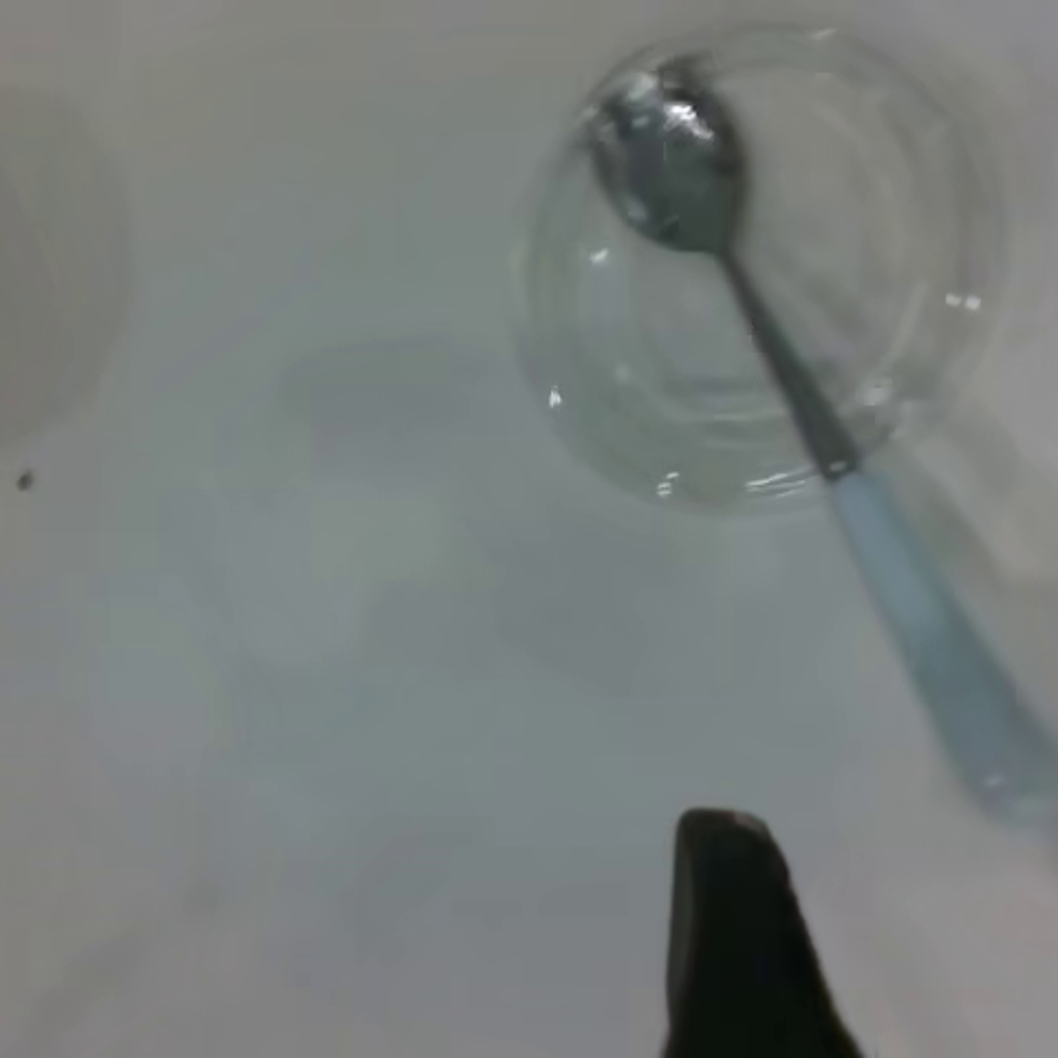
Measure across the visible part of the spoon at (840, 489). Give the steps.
True span ≈ 15.7 cm
Endpoints: (627, 75), (1010, 818)
Span in the image = √((1010 - 627)² + (818 - 75)²) = 836 px
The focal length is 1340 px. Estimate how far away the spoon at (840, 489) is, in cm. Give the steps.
Distance from the camera = focal length × true span / span in the image = 1340 × 15.7 / 836 = 25.2 cm
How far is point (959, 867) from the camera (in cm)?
24.5
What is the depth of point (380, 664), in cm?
29.8
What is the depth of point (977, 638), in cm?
24.1
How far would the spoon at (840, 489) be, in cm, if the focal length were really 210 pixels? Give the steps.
Distance from the camera = focal length × true span / span in the image = 210 × 15.7 / 836 = 3.9 cm
